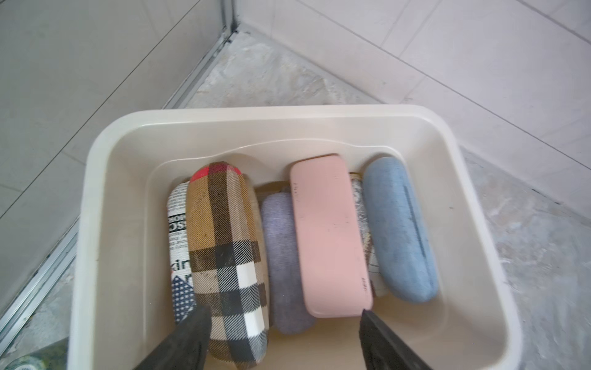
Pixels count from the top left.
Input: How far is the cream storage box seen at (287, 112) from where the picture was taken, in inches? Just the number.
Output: 7.7
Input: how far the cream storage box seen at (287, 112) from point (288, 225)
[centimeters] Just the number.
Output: 12.8
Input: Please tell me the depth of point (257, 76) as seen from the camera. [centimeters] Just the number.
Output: 39.7
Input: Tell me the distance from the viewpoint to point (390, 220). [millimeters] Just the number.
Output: 239
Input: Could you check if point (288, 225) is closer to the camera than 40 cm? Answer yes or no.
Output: yes
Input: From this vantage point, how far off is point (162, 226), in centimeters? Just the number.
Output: 21.6
